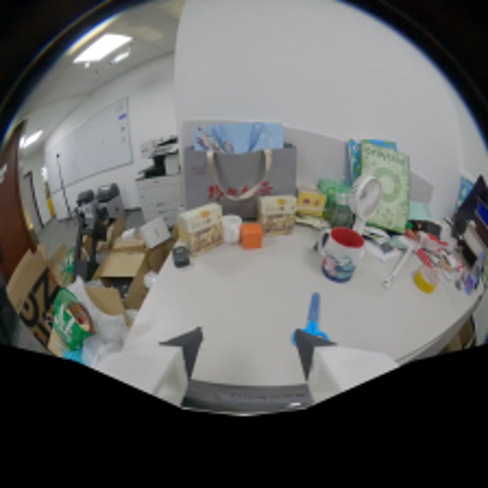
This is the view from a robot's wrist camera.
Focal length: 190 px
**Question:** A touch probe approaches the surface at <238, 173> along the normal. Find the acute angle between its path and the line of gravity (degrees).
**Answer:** Roughly 85 degrees.

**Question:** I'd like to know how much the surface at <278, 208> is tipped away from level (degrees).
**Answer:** Roughly 87 degrees.

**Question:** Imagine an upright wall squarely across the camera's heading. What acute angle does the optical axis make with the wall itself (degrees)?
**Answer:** Roughly 56 degrees.

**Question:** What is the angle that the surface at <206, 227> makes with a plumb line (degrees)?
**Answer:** Roughly 2 degrees.

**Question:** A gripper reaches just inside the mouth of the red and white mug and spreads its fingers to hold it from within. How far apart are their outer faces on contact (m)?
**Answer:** Roughly 0.076 m.

